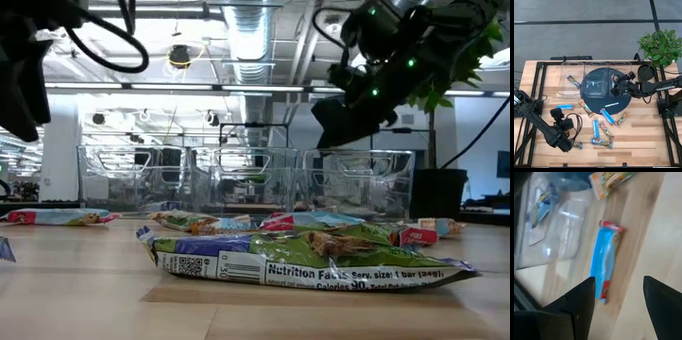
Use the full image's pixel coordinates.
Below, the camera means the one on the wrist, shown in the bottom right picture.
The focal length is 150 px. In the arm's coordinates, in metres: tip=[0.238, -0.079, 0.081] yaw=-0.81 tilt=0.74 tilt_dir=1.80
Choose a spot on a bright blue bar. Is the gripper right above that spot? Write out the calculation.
Bright blue bar: at (605, 260)
Where the gripper would land: (662, 273)
Offset right in the picture ≈ -0.077 m
Offset up in the picture ≈ 0.014 m
Picture right, in the arm's axes = (cos(yaw), sin(yaw)) = (cos(-0.81), sin(-0.81)) = (0.689, -0.724)
Picture up, in the arm's axes = (-sin(yaw), cos(yaw)) = (0.724, 0.689)
Move = offset right × picture right + offset up × picture up = -0.077 × (0.689, -0.724) + 0.014 × (0.724, 0.689) = (-0.043, 0.065) m
New position = tip + move = (0.238, -0.079) + (-0.043, 0.065) = (0.195, -0.014) m
Length of the move = √((-0.043)² + 0.065²) = 0.078 m
Lined up (within 0.02 m)? 0.078 ≥ 0.02, so no
